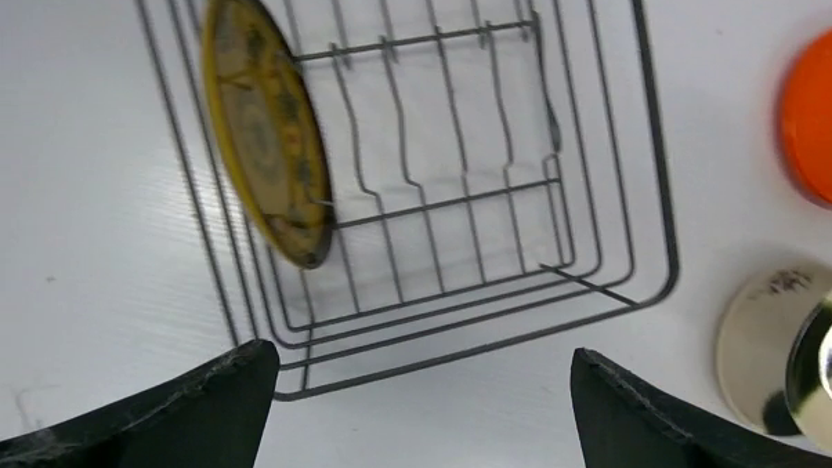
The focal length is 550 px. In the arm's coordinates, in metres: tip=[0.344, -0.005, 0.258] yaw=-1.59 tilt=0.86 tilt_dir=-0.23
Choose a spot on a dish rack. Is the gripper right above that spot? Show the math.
Dish rack: at (477, 111)
Going straight down, the gripper lands at: (355, 301)
Error right in the image ≈ 0.087 m
Error up in the image ≈ 0.139 m
Image right, in the arm's axes = (cos(yaw), sin(yaw)) = (cos(-1.59), sin(-1.59)) = (-0.019, -1.000)
Image up, in the arm's axes = (-sin(yaw), cos(yaw)) = (1.000, -0.019)
Move = error right × image right + error up × image up = 0.087 × (-0.019, -1.000) + 0.139 × (1.000, -0.019) = (0.137, -0.090) m
Target = tip + move = (0.344, -0.005) + (0.137, -0.090) = (0.481, -0.095) m
Distance to move = √(0.137² + (-0.090)²) = 0.164 m
Lined up (within 0.02 m)? 0.164 ≥ 0.02, so no
